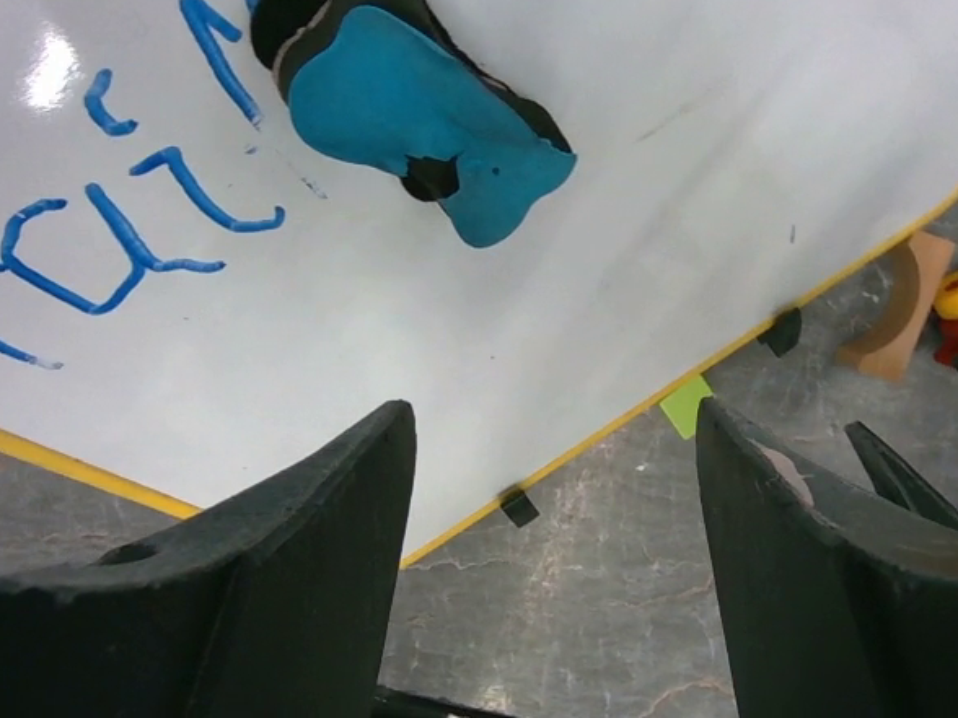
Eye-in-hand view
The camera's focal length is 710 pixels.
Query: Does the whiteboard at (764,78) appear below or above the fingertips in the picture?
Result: Above.
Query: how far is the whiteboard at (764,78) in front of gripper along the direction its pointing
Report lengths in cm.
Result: 12.5 cm.
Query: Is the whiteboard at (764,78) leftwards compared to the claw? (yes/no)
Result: No.
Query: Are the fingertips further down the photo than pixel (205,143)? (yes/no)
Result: Yes.
